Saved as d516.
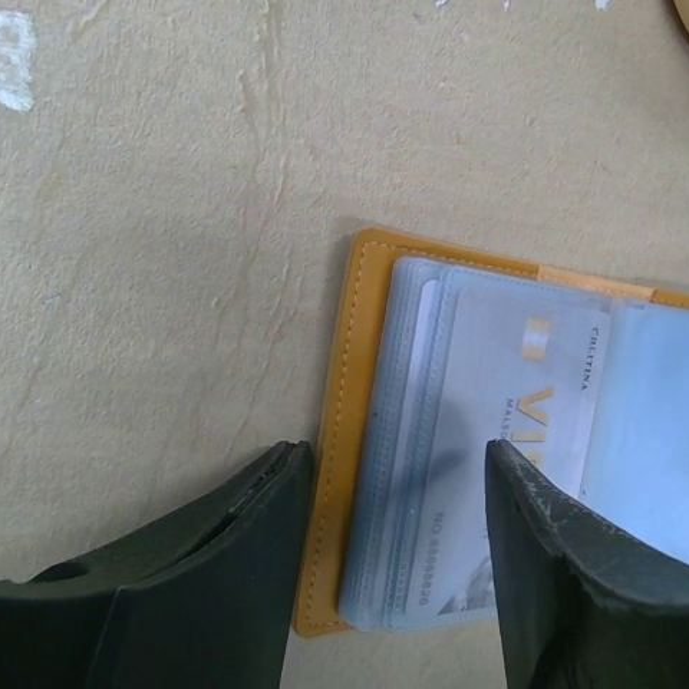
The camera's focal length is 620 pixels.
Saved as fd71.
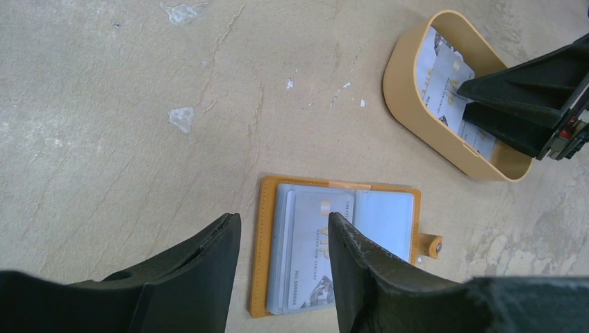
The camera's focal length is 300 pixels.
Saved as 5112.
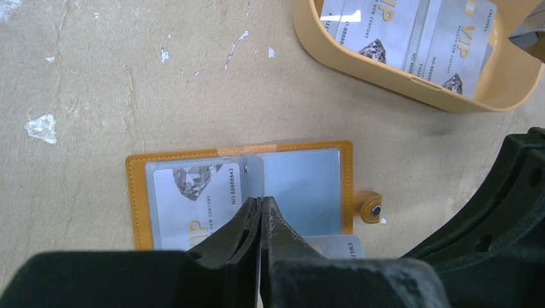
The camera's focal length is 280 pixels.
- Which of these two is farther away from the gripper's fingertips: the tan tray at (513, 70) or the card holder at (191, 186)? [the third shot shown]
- the tan tray
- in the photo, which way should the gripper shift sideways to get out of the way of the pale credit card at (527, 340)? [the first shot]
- left
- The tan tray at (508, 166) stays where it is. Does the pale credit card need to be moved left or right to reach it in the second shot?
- right
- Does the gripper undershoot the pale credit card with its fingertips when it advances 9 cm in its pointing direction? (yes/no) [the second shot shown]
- no
